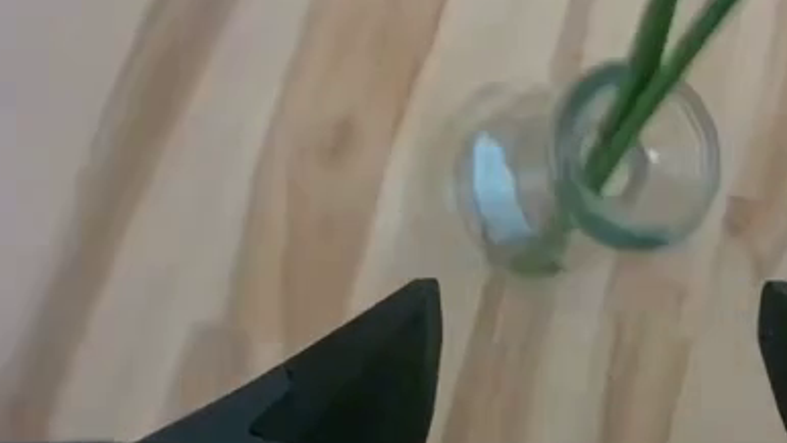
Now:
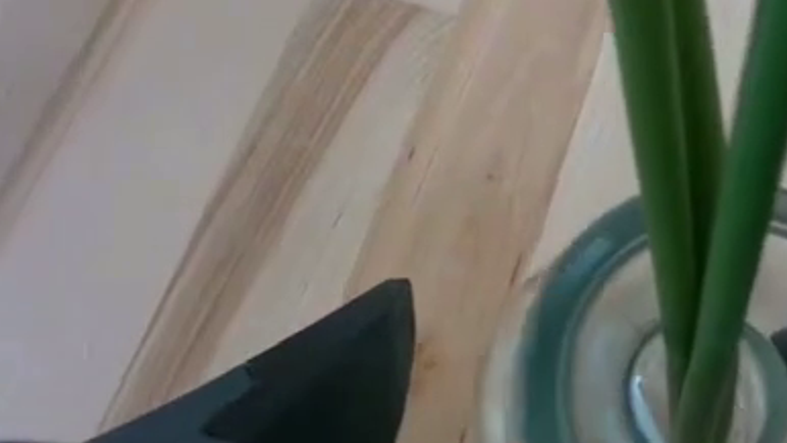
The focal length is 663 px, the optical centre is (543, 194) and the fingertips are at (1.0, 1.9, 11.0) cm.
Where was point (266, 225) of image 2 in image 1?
[205, 28]
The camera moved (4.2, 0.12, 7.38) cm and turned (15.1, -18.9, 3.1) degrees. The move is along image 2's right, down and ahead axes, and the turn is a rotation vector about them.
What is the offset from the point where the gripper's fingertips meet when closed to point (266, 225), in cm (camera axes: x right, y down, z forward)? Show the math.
In image 1: (205, 28)
Lens distortion: small
Corrected for the turn = (205, 28) rotated by (-15.1, 18.9, -3.1) degrees = (451, 225)
Shift in x = 451 - 266 = 185 px
Pixels from centre = 451 - 543 = -92 px
Depth = (focal length * move right - pixels from centre * move ahead) / shift = (663 * 4.2 - (-92) * 7.38) / 185 = (2784.6 - (-678.96)) / 185 = 3463.56 / 185 = 18.7 cm
Right of the camera = (x - centre x) * depth / focal length = (266 - 543) * 18.7 / 663 = -7.8 cm
Down from the camera = (y - centre y) * depth / focal length = (225 - 194) * 18.7 / 663 = 0.9 cm
From the fingertips = (right, down, depth) - fingertips = (-7.8, 0.9, 18.7) - (1.0, 1.9, 11.0) = (-8.8, -1.0, 7.7) cm
Between the fingers? no
